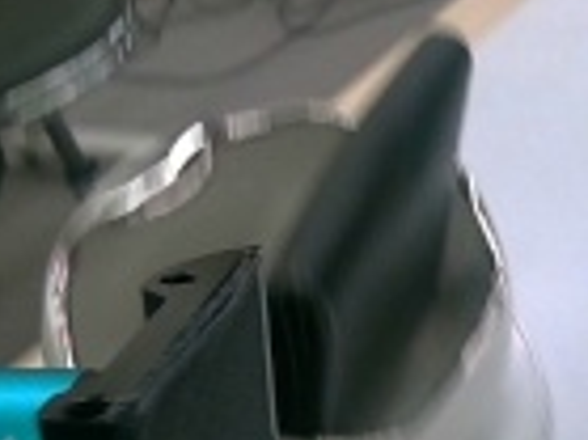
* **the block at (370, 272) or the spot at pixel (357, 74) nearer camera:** the block at (370, 272)
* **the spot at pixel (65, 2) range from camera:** 122.0 centimetres
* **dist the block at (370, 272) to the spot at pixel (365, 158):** 2.6 centimetres
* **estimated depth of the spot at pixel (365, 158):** 21.2 centimetres
